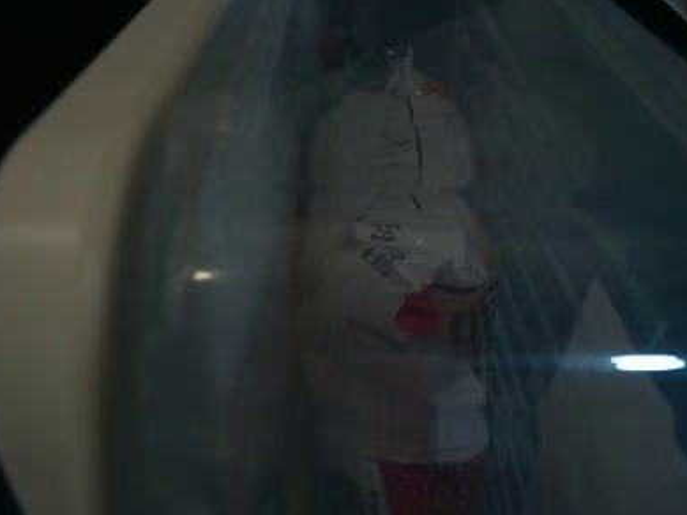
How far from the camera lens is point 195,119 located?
4.40 inches

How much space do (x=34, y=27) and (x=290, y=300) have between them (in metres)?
0.509

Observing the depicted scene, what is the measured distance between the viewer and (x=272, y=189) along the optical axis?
147mm

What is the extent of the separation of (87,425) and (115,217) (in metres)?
0.021

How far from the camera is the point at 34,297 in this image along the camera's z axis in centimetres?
6.9

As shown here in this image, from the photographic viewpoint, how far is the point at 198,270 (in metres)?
0.111

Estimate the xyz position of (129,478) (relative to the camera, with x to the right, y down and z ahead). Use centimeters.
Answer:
(-2.4, 2.5, 8.1)

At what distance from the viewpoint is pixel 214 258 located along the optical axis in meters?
0.118

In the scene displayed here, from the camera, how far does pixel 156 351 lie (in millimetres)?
89

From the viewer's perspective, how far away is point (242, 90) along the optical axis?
0.467 ft

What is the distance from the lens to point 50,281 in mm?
69

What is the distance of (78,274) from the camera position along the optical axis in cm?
6.9

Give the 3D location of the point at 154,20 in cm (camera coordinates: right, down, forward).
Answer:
(-3.0, -3.8, 11.8)

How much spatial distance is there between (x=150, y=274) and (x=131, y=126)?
17 millimetres

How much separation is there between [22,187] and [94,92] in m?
0.022

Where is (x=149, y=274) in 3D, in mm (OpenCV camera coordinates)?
(-23, 2, 86)

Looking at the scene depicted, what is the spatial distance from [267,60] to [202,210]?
63mm

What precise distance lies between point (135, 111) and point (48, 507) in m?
0.046
